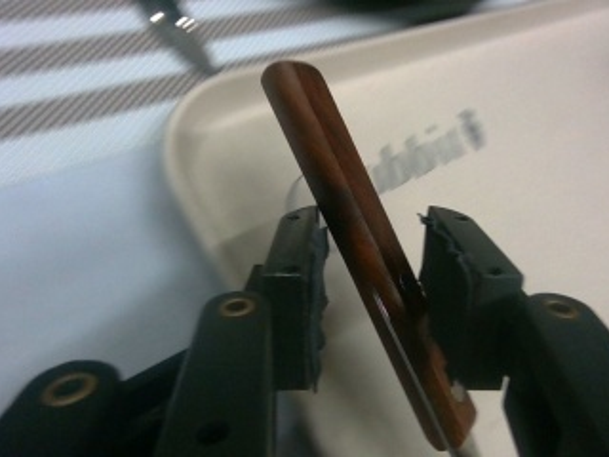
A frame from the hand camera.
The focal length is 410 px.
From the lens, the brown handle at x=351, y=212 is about 8.8 centimeters away.
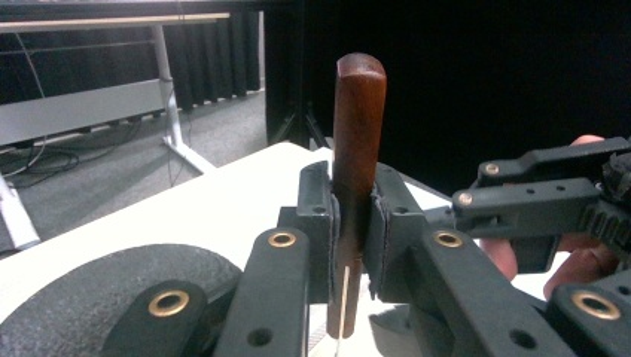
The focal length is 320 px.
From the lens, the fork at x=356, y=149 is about 8.2 centimeters away.
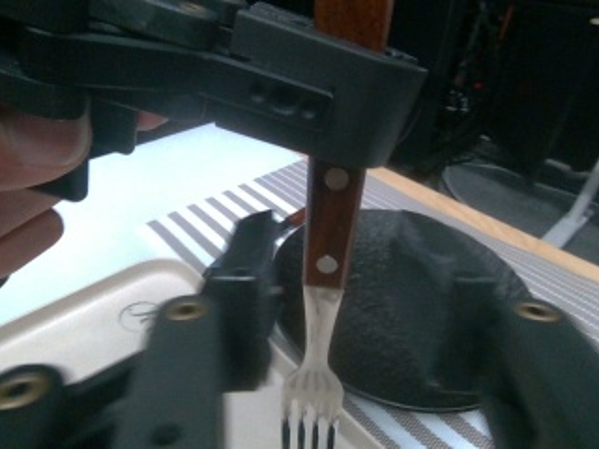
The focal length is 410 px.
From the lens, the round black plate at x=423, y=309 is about 10.4 centimeters away.
